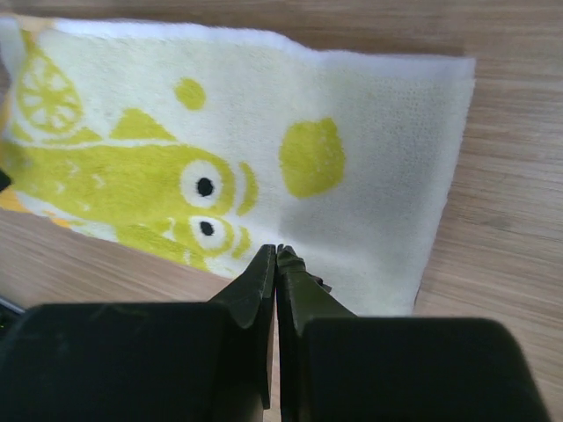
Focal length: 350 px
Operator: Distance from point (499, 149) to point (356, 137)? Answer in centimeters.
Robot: About 5.1 cm
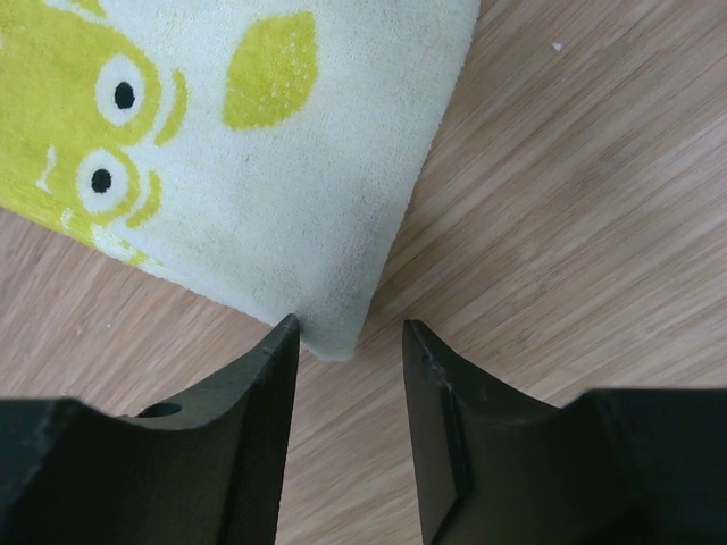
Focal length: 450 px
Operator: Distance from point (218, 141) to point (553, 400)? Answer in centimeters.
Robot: About 13.7 cm
